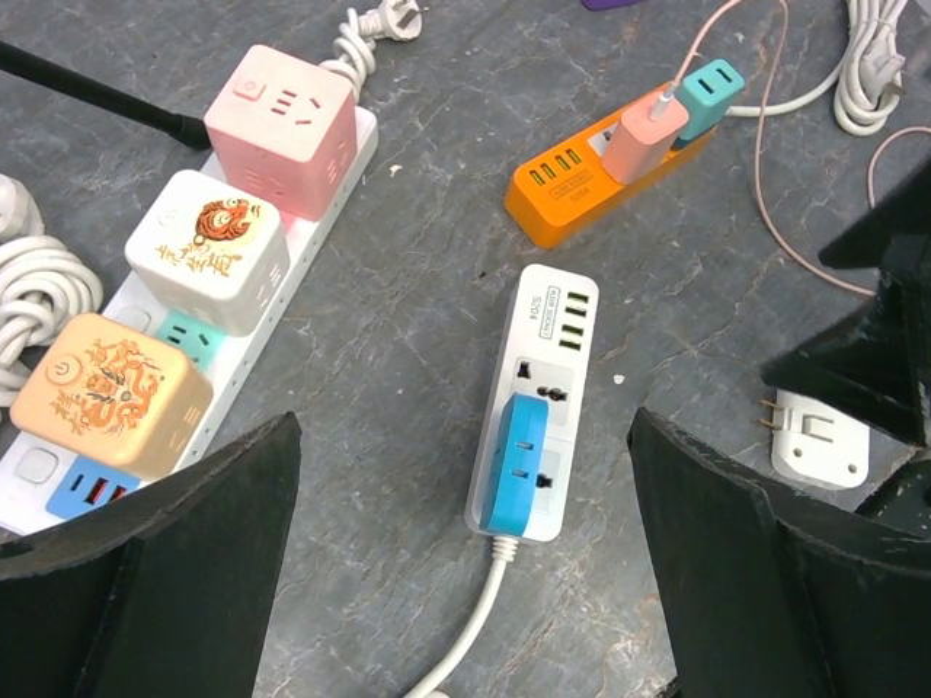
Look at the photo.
Operator: my fingertips and the white power strip at (x=22, y=483): how far apart? Tell me briefly.
Robot: I estimate 269mm.
Operator: What is the Euclidean distance from the gripper fingertips to the white adapter at (x=818, y=454)? Tell me briefly.
Robot: About 316mm from the white adapter at (x=818, y=454).
Operator: How far ahead of your fingertips is the blue plug at (x=522, y=422), counting only the way the gripper faces? Tell me briefly.
Robot: 75mm from the fingertips.
Operator: Align with the blue plug at (x=522, y=422): left or right? Tell me briefly.
Robot: Right for the blue plug at (x=522, y=422).
